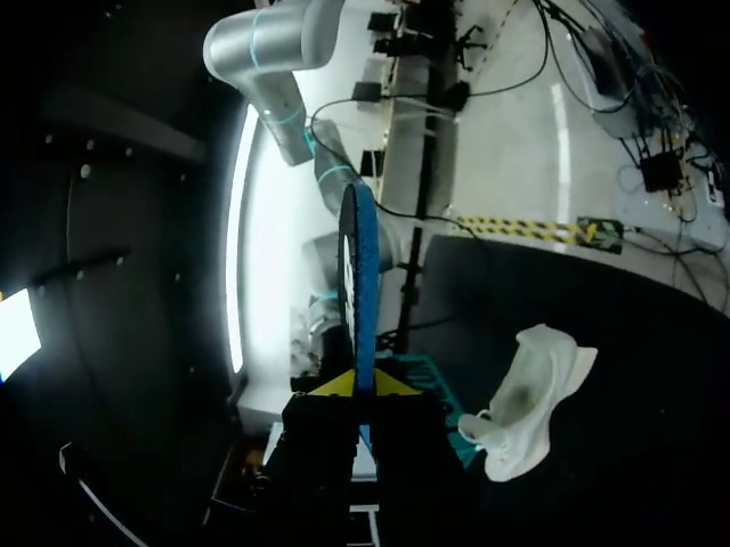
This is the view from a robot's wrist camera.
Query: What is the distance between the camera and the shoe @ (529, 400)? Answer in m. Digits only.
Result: 0.24
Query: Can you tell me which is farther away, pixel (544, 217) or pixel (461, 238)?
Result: pixel (544, 217)
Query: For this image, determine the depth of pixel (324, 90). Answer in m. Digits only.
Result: 2.56
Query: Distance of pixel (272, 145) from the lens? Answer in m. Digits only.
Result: 2.74
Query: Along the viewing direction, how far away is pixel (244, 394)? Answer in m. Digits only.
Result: 3.28
